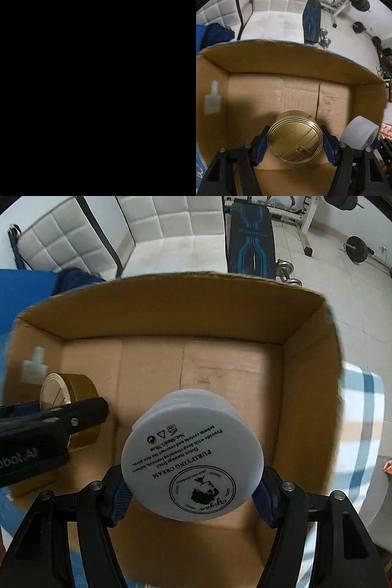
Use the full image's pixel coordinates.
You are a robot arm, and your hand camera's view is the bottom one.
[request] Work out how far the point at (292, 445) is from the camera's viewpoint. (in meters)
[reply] The point at (292, 445) sits about 0.155 meters away.
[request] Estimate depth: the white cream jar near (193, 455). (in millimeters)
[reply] Approximately 76 millimeters.
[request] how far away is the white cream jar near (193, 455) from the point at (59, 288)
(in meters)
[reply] The distance is about 0.844 meters.
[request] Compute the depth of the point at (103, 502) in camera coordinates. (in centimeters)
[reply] 6.3 centimeters or so.
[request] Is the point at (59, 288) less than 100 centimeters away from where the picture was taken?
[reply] yes
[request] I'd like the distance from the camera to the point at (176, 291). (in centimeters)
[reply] I'd say 13.2 centimeters.
